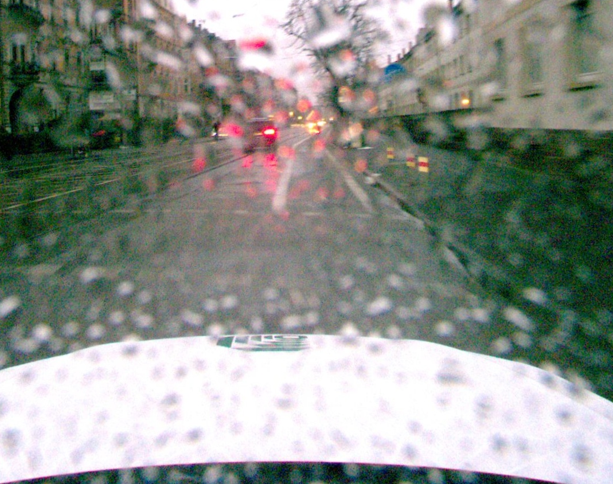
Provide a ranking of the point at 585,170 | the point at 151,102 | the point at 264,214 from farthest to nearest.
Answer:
the point at 151,102 > the point at 585,170 > the point at 264,214

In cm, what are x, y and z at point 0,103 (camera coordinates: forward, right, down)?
(3320, -1983, -861)

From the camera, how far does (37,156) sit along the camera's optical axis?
1109 inches

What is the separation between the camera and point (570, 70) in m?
11.1

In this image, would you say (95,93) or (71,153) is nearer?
(71,153)

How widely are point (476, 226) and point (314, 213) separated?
2.66 meters

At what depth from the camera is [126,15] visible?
175ft

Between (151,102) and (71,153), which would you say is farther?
(151,102)

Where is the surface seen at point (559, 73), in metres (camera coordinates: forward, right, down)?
(11.63, 5.20, -3.48)

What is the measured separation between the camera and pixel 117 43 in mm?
50807

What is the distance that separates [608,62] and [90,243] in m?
8.82

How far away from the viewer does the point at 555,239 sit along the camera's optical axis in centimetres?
715

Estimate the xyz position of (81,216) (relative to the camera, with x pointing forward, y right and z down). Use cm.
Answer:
(952, -396, -44)

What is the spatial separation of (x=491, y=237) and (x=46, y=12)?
135 feet

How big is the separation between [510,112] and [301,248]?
34.3ft

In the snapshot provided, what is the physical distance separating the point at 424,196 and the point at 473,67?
36028 mm

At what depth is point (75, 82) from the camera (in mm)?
43043

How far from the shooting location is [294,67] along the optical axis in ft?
106

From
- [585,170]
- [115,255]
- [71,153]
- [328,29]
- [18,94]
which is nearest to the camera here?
[115,255]

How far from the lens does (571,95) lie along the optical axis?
11.2m

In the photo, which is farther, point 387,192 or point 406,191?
point 387,192

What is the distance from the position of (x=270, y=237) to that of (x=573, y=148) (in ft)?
22.9

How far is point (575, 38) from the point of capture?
1094 cm
